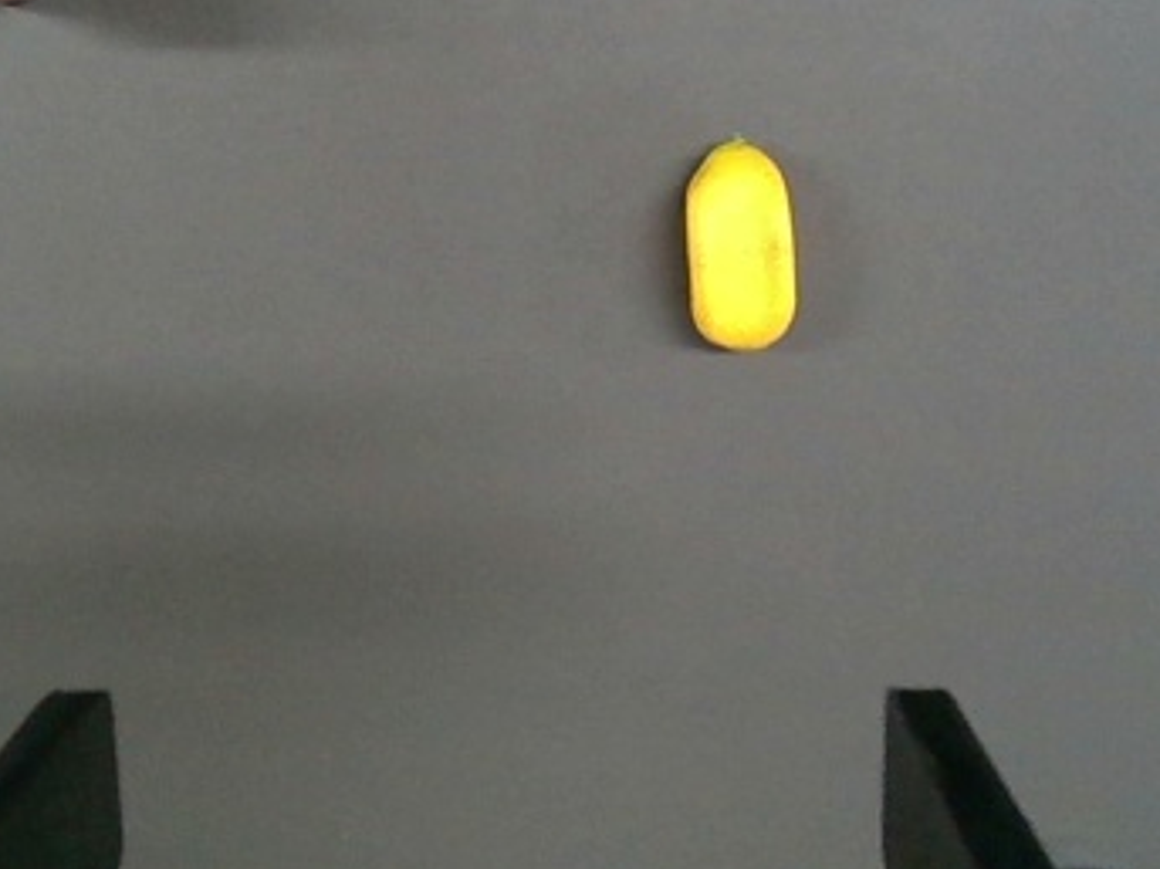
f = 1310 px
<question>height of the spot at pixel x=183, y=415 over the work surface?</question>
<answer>It's 0.000 m up.</answer>
